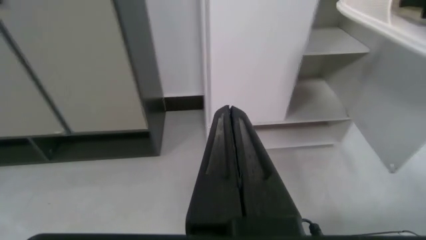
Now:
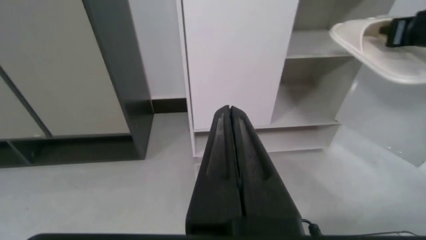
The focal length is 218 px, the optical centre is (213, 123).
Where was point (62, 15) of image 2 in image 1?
[90, 14]
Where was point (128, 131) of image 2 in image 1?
[146, 127]
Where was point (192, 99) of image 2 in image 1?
[210, 96]
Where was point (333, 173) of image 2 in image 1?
[345, 167]
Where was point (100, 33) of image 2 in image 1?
[124, 31]
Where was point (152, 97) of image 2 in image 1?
[164, 95]
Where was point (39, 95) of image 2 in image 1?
[62, 93]
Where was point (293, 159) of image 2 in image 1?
[306, 154]
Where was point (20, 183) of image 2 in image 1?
[40, 179]
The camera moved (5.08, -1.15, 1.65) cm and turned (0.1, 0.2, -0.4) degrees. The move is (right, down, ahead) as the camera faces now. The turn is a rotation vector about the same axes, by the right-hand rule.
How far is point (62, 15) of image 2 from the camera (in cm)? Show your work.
Match in image 1: (90, 14)
Lens distortion: small
Corrected for the turn = (90, 14) rotated by (-0.1, -0.2, 0.4) degrees = (90, 13)
Parallax in x = 90 − 62 = 28 px
Pixels from centre = 90 − 213 = -123 px
Depth = (focal length × move right − pixels from centre × move ahead) ÷ parallax = (218 × 5.08 − (-123) × 1.65) ÷ 28 = (1107.44 − (-202.95)) ÷ 28 = 1310.39 ÷ 28 = 46.8 cm
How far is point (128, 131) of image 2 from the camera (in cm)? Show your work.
Match in image 1: (146, 127)
Lens distortion: small
Corrected for the turn = (146, 127) rotated by (-0.1, -0.2, 0.4) degrees = (145, 127)
Parallax in x = 145 − 128 = 17 px
Pixels from centre = 145 − 213 = -68 px
Depth = (focal length × move right − pixels from centre × move ahead) ÷ parallax = (218 × 5.08 − (-68) × 1.65) ÷ 17 = (1107.44 − (-112.2)) ÷ 17 = 1219.64 ÷ 17 = 71.7 cm
